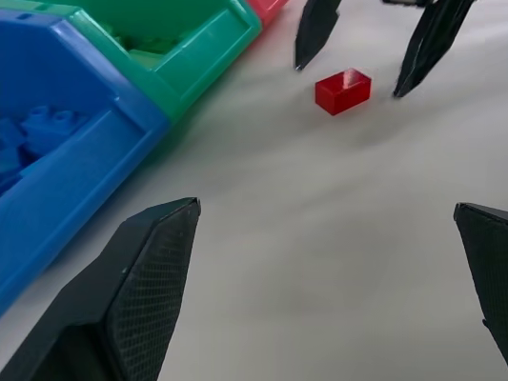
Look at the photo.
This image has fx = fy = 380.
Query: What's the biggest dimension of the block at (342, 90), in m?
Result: ~0.038 m
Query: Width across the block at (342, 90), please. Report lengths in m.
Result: ~0.024 m
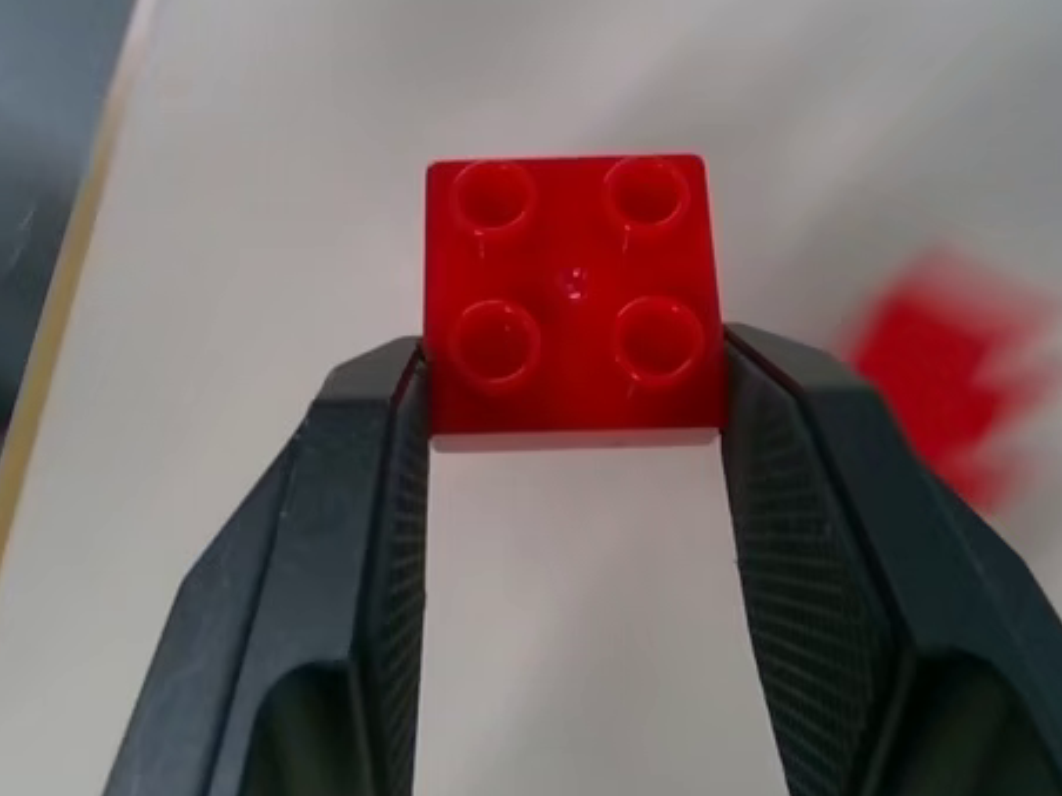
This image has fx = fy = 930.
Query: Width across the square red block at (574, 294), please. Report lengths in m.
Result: ~0.030 m
